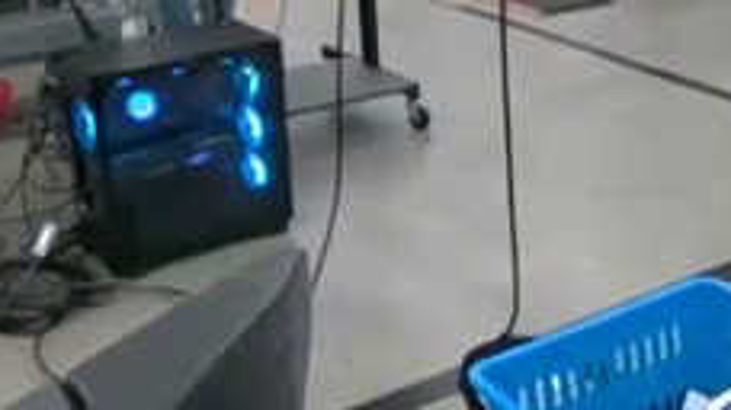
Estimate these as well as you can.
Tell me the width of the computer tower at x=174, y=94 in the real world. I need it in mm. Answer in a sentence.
The width across the computer tower at x=174, y=94 works out to 441 mm.
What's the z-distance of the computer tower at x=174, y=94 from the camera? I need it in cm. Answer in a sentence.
The camera is separated from the computer tower at x=174, y=94 by 218 cm.
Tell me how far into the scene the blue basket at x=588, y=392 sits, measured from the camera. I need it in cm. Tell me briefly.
The blue basket at x=588, y=392 sits 35 cm from the camera.
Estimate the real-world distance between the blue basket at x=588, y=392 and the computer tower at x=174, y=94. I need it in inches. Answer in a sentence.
A string stretched from the blue basket at x=588, y=392 to the computer tower at x=174, y=94 would measure 76 in.
